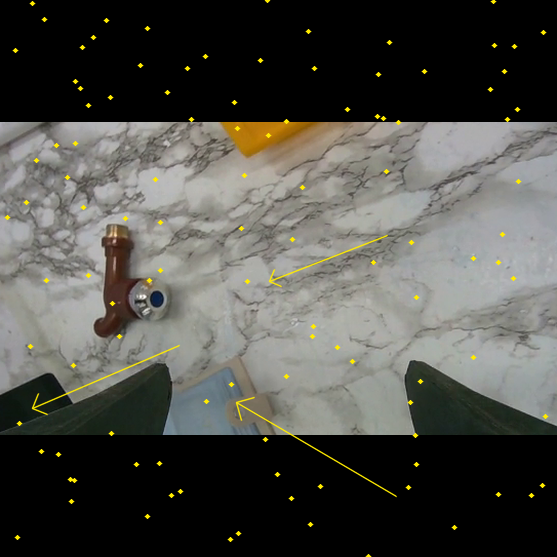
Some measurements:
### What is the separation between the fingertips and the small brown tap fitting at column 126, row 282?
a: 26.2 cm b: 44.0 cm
a

